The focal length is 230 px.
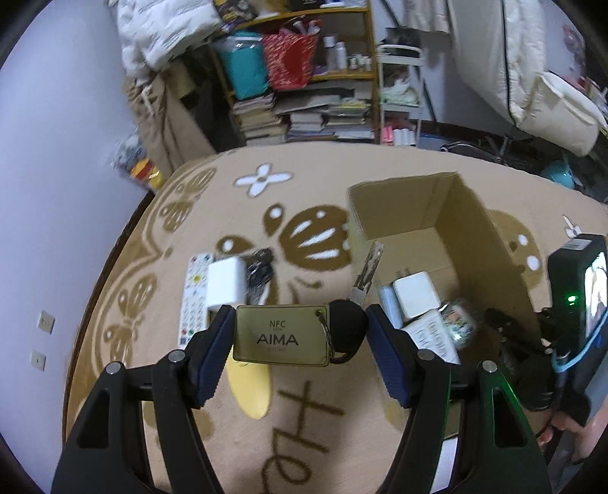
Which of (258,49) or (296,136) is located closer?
(258,49)

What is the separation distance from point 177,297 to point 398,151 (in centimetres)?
50.0

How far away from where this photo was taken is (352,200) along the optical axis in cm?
22.5

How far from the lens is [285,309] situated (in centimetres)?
11.0

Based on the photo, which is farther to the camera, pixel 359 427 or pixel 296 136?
pixel 296 136

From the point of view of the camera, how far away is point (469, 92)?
851 mm

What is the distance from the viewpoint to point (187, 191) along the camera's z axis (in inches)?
19.21

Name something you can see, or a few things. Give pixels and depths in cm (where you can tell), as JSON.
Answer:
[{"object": "open cardboard box", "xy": [471, 220], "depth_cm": 21.8}, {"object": "gold AIMA tag", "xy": [281, 340], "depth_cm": 10.4}, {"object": "white block", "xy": [226, 283], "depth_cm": 29.0}, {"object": "wall", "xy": [57, 190]}, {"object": "metal key", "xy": [367, 272]}, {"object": "white remote", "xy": [194, 289], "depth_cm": 30.6}]

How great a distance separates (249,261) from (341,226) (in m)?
0.144

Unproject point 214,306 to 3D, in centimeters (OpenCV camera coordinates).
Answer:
(-11.3, 7.6, 28.6)

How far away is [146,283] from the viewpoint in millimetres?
352

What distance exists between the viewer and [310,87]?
901 millimetres

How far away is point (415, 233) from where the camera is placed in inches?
12.35

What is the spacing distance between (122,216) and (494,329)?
1.470m

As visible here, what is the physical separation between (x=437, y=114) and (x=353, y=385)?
4.810 feet

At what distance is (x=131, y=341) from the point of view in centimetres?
28.8

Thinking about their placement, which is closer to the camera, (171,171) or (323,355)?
(323,355)

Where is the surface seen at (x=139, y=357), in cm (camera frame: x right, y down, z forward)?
(-25.1, 16.9, 27.1)
